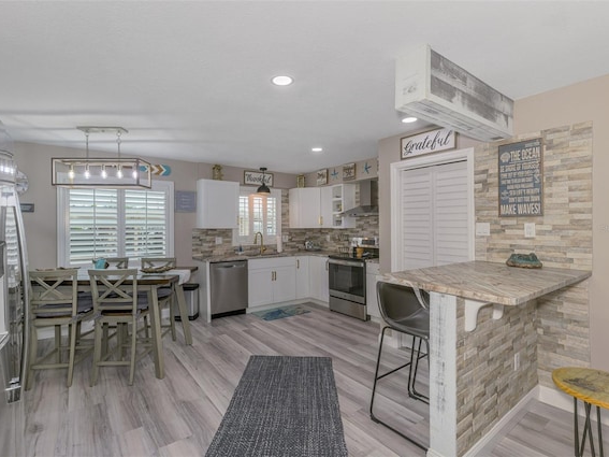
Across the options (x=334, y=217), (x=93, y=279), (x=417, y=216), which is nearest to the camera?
(x=93, y=279)

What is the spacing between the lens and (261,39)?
1.71m

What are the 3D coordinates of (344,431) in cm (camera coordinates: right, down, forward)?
(27, 137, 213)

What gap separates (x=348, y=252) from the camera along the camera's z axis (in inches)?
216

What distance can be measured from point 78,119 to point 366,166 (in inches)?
147

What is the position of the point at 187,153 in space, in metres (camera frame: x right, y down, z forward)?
(-1.62, -1.04, 4.28)

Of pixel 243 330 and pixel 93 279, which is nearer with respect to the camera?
pixel 93 279

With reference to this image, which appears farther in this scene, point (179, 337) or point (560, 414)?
point (179, 337)

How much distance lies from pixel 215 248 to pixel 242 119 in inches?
108

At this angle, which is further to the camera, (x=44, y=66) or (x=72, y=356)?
(x=72, y=356)

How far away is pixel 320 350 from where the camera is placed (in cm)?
350

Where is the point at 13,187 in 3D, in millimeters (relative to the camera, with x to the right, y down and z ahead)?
(-1236, -173, 1295)

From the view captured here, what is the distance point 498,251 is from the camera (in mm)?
2697

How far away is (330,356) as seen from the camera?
10.9 ft

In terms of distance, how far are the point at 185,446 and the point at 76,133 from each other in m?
3.25

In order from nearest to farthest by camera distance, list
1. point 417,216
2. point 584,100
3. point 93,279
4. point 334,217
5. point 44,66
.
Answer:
point 44,66, point 584,100, point 93,279, point 417,216, point 334,217

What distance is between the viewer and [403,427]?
86.6 inches

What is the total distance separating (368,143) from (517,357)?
2.71 metres

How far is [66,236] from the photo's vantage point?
12.8ft

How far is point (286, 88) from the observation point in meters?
2.33

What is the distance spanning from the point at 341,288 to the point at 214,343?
81.0 inches

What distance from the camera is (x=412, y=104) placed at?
1848 millimetres

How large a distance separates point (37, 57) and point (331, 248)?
478 centimetres
